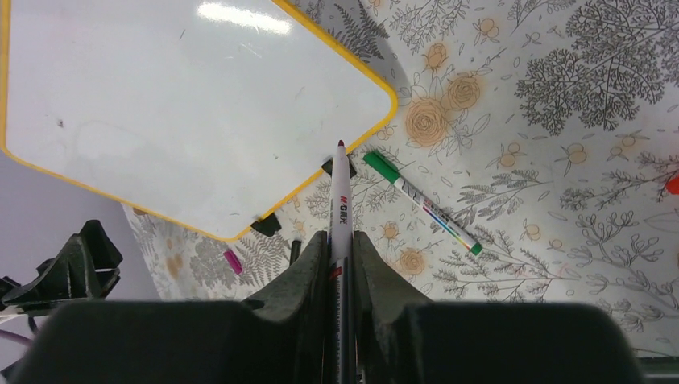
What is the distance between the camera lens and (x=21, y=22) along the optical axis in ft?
0.849

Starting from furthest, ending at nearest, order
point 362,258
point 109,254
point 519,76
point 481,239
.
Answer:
point 109,254 → point 481,239 → point 519,76 → point 362,258

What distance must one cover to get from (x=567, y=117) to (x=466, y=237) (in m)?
0.124

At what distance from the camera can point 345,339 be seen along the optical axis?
0.329 feet

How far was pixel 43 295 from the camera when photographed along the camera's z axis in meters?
0.424

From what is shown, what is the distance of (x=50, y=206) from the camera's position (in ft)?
2.545

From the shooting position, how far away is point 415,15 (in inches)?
11.82

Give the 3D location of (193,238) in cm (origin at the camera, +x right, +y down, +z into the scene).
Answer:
(-26.0, 8.3, 62.2)

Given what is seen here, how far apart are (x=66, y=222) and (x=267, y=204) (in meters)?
0.641

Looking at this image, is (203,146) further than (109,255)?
No

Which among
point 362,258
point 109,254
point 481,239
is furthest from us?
point 109,254

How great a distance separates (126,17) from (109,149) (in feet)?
0.544

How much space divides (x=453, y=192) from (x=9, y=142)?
17.97 inches

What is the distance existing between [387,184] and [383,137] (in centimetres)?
4.8

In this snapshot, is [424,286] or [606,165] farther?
[424,286]

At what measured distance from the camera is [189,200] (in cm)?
43.1

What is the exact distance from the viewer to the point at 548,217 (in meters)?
0.272

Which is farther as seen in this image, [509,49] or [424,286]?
[424,286]

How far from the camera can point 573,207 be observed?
26.0cm

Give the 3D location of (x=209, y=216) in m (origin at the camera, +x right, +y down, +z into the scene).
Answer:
(-0.171, 0.032, 0.458)

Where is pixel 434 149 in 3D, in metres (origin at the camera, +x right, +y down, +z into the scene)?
(0.087, -0.039, 0.317)

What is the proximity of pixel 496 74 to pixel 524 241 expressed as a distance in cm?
13.8

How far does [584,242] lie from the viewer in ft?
0.856
